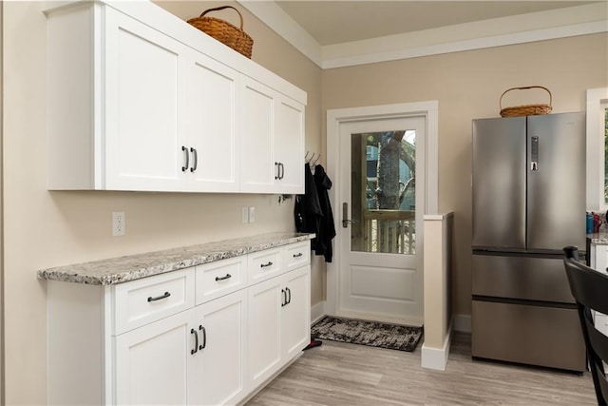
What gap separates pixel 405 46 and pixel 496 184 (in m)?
1.79

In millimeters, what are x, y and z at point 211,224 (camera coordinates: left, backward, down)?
(595, -2660, 140)

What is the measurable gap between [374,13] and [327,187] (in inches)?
64.5

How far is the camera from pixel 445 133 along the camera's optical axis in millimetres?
3982

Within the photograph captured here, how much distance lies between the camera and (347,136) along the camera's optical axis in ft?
14.7

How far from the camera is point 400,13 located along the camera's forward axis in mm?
3670

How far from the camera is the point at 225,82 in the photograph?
2342mm

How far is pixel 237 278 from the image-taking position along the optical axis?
2.31 metres

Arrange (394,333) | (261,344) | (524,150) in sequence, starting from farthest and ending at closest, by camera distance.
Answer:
1. (394,333)
2. (524,150)
3. (261,344)

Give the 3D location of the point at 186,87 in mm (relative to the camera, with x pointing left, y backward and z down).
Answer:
(579, -2043, -572)

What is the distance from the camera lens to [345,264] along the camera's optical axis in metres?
4.50

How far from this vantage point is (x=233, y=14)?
117 inches

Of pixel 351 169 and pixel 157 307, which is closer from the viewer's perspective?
pixel 157 307

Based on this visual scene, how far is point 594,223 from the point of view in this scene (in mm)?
3328

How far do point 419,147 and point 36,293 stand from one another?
3481 mm

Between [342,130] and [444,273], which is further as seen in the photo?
[342,130]

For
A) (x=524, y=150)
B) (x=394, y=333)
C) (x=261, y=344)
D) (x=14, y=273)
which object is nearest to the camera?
(x=14, y=273)

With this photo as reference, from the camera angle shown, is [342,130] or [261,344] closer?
[261,344]

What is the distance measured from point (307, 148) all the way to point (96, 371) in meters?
2.95

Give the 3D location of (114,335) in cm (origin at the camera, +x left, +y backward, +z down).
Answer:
(71, -155, 49)

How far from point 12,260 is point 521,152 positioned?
124 inches

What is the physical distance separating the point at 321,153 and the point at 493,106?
67.8 inches

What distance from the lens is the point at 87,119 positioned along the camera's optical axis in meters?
1.62
